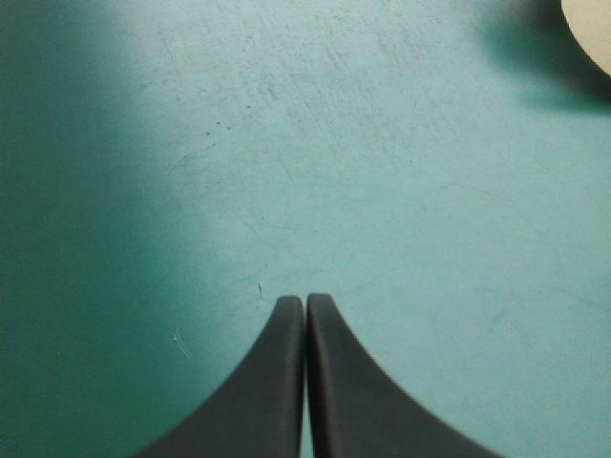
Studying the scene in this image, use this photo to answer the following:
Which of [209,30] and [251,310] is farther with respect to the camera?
[209,30]

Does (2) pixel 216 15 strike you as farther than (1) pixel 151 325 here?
Yes

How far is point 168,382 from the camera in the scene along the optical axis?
0.818 feet

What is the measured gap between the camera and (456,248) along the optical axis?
29.7 centimetres

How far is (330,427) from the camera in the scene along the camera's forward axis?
6.5cm

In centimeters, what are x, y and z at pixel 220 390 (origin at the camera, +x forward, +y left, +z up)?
(7.6, 1.3, -3.0)

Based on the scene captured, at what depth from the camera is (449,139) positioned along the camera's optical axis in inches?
13.83

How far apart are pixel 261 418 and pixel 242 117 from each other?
0.314 m

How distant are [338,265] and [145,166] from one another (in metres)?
0.155

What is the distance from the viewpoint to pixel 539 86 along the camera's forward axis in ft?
1.267

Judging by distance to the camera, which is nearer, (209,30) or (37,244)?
(37,244)

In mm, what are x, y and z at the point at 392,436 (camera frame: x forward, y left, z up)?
(62, -12, -30)

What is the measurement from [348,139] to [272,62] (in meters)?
0.107

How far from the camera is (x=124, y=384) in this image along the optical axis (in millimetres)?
249

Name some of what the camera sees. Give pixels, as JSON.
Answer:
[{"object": "box", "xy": [592, 24]}]

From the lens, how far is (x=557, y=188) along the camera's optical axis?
0.325 meters

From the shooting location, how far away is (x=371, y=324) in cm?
26.8

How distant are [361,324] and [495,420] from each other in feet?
0.264
